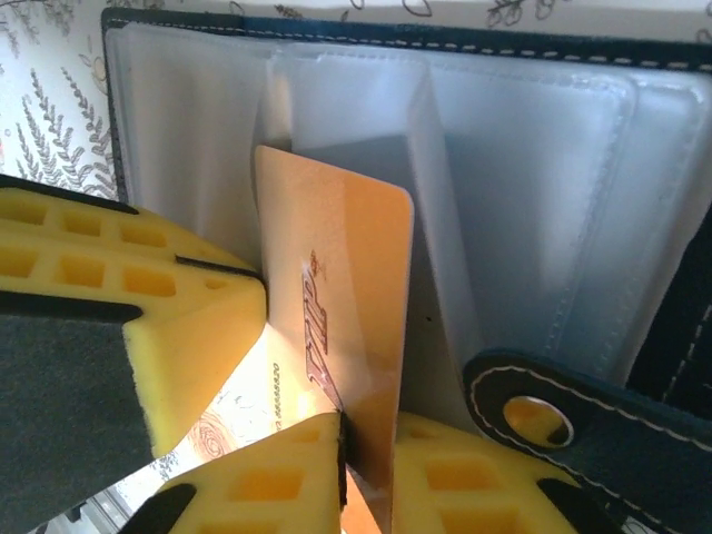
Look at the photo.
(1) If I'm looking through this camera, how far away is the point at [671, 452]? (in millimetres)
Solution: 53 mm
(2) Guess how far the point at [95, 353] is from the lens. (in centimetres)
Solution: 7.0 cm
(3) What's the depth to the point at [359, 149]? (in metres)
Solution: 0.079 m
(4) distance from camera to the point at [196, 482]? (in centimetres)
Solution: 6.3 cm
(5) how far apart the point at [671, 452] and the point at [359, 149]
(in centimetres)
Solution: 6.4 cm
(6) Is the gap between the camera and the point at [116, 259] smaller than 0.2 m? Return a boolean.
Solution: true
